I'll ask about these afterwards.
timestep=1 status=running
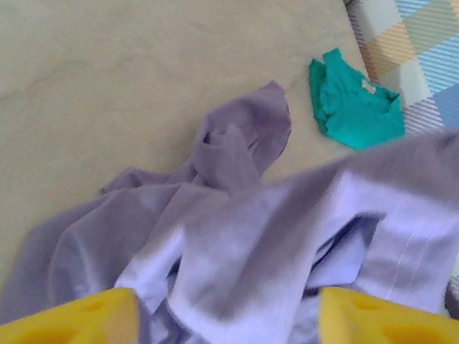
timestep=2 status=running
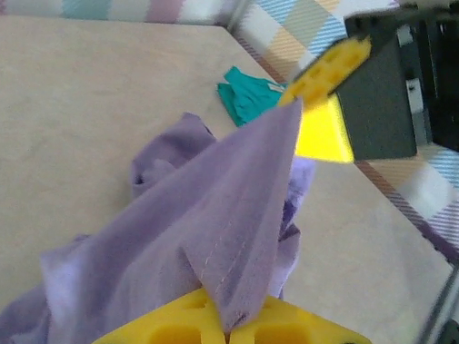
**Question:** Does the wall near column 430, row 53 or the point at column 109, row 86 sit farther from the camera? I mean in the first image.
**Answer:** The wall near column 430, row 53.

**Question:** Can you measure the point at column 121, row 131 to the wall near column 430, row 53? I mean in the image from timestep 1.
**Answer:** About 64.6 cm.

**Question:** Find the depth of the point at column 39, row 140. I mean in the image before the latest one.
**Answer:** About 31.4 cm.

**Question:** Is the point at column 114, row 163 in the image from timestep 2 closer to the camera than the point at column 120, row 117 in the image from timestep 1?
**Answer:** No.

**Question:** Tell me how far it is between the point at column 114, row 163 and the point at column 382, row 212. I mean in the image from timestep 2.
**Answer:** About 47.3 cm.

